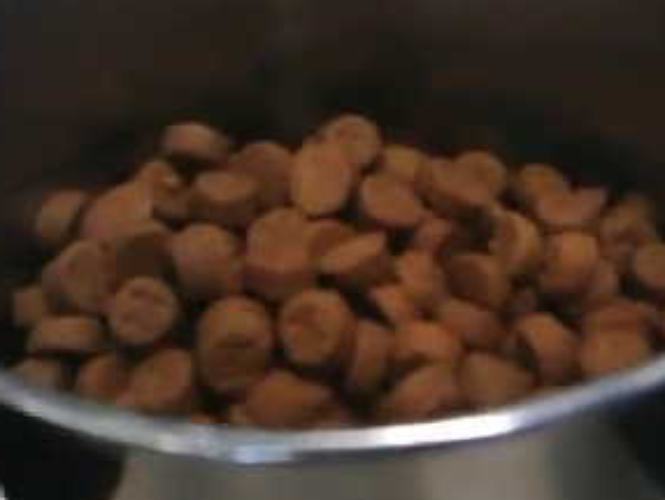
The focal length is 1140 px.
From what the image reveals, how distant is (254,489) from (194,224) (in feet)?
0.17

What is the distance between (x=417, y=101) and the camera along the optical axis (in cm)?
13.6

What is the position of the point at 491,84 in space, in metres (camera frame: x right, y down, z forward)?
(0.019, -0.019, 0.132)

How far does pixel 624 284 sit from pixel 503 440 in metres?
0.06

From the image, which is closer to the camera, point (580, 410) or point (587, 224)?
point (580, 410)

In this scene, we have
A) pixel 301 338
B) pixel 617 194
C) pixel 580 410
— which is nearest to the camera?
pixel 580 410

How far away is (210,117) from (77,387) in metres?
0.04

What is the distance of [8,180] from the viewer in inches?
4.53

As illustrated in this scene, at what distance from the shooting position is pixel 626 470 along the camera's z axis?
0.253ft

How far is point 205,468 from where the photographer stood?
0.07 meters

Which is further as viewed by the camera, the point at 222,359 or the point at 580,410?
the point at 222,359

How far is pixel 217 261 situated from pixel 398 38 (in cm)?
3.7

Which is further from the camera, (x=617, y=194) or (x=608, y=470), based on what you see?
(x=617, y=194)

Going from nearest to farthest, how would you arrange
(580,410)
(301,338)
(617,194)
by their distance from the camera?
(580,410)
(301,338)
(617,194)

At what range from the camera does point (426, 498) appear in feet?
0.24

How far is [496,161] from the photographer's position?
0.13 metres

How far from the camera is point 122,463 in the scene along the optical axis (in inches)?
2.79

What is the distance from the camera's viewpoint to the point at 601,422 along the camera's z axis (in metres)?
0.07

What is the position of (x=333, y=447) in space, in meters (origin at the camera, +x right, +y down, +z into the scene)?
(0.000, 0.011, 0.066)

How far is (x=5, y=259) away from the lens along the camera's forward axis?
0.382 feet

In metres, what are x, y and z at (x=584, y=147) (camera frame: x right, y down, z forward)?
(0.029, -0.012, 0.130)

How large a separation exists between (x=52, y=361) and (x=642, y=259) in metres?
0.06

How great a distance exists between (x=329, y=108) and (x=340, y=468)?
0.08 metres
